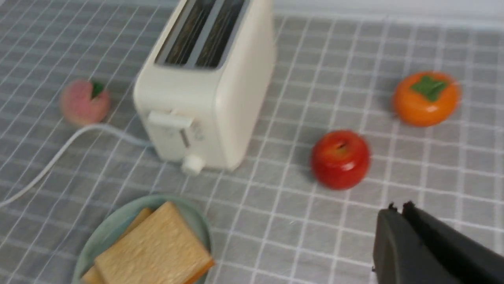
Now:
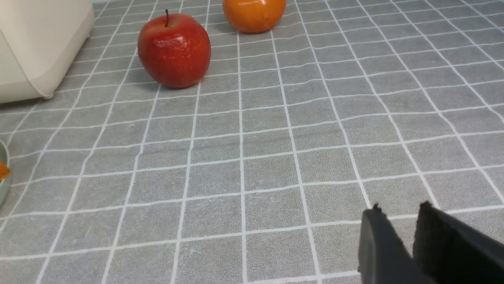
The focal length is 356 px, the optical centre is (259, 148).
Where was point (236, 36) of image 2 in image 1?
[395, 123]
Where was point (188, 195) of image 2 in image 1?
out of view
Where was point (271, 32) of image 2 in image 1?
[430, 128]
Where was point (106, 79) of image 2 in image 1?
[277, 149]
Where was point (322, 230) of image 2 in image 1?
out of view
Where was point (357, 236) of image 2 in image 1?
out of view
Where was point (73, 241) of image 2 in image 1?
out of view
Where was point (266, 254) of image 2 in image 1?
out of view
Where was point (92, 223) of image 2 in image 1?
out of view
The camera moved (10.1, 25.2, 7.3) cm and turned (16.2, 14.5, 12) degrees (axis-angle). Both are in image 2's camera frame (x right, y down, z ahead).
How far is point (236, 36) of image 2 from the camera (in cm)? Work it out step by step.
Same point in image 1: (395, 123)
Lens distortion: small
Corrected for the turn = (395, 123) rotated by (-16.2, -14.5, -12) degrees = (303, 206)
Disparity in y = 206 - 36 = 170 px
Pixels from centre = 206 - 148 = 58 px
Depth = (focal length * move down - pixels from centre * move ahead) / disparity = (356 * 25.2 - 58 * 7.3) / 170 = (8971.2 - 423.4) / 170 = 8547.8 / 170 = 50.3 cm
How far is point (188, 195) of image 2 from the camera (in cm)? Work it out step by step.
Same point in image 1: out of view, so can't triangulate
Depth by eye ~ 29.5 cm
